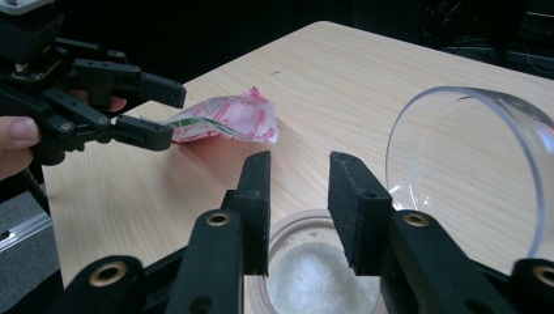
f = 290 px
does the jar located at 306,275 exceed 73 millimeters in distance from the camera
yes
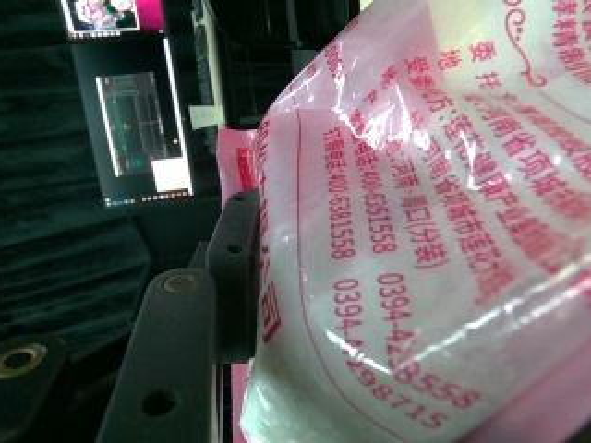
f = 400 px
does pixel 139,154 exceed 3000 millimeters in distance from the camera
no
